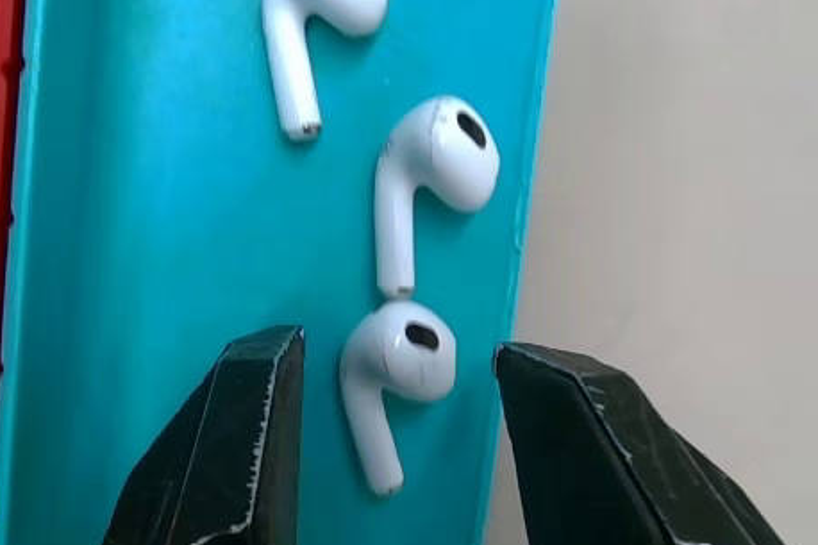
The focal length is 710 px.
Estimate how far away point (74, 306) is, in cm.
10.0
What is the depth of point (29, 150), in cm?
8.4
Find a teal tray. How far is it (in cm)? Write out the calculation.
Pixel: (175, 229)
Endpoints: (8, 294), (508, 332)
Size in the image = √((508 − 8)² + (332 − 294)²) = 501 px
Actual size ≈ 7.4 cm
Distance = focal length × actual size / size in the image = 710 × 7.4 / 501 = 10.5 cm
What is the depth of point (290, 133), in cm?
10.5
